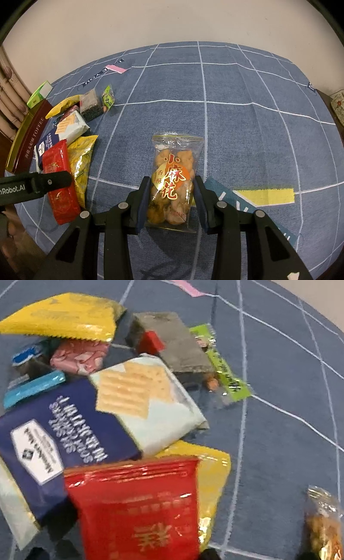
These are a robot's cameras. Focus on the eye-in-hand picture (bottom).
From where the picture was taken, the navy-and-white cracker packet at (87, 430) is about 0.11 m away.
Looking through the camera, the yellow packet at (59, 315) is about 0.13 m away.
Of the small green packet at (225, 366) and the red packet at (148, 547), the more distant from the viewpoint is the small green packet.
The grey packet at (176, 341) and the spot at (313, 340) differ in depth, and the closer of them is the grey packet at (176, 341).
The nearer to the camera, of the spot at (322, 515) and the spot at (47, 431), is the spot at (47, 431).
Looking at the spot at (124, 321) and the spot at (41, 318), what sits nearer the lens is the spot at (41, 318).
From the red packet at (148, 547) to the spot at (124, 321) it is 0.18 m.
